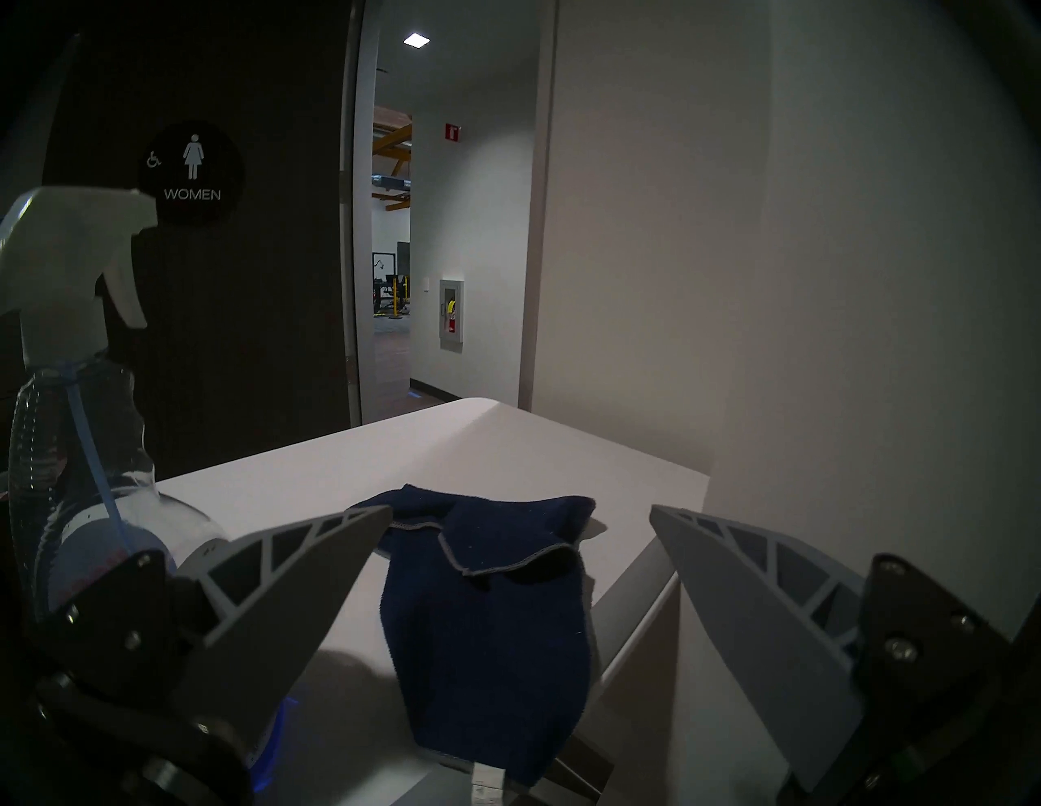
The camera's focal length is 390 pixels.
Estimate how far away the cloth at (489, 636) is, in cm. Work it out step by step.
Actual size ≈ 13.4 cm
Endpoints: (385, 634), (589, 638)
Apparent size = √((589 − 385)² + (638 − 634)²) = 204 px
Distance = focal length × actual size / apparent size = 390 × 13.4 / 204 = 25.6 cm
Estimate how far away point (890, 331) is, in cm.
20.8
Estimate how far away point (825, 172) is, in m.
0.214
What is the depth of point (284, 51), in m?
0.923
